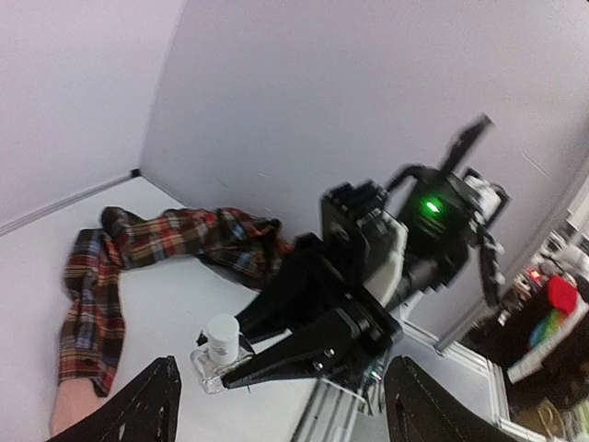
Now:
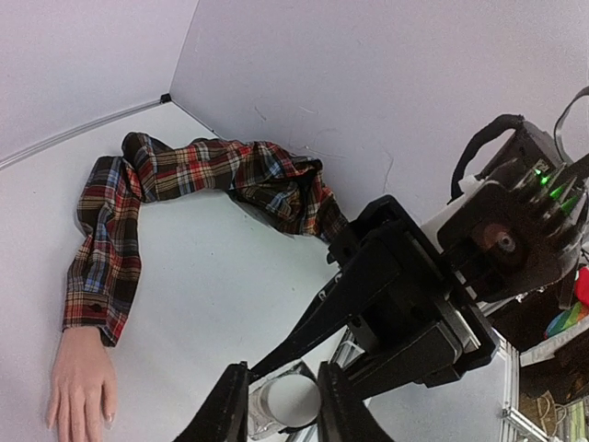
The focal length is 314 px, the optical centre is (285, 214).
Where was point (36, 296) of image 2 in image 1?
[31, 355]
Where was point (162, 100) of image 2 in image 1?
[132, 175]
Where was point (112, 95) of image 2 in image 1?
[87, 172]
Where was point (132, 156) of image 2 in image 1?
[110, 228]
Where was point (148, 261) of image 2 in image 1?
[131, 321]
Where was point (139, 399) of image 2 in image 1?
out of view
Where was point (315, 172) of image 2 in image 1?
[274, 231]
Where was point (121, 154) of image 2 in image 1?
[99, 226]
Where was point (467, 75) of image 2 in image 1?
[400, 123]
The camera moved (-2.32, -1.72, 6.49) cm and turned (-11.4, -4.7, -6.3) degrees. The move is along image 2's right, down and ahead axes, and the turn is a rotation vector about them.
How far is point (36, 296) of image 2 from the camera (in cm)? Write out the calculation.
Same point in image 1: (31, 355)
Lens distortion: too large to triangulate
Depth ≈ 35.3 cm
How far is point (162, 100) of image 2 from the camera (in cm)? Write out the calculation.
Same point in image 1: (132, 175)
Lens distortion: too large to triangulate
Depth ≈ 83.3 cm
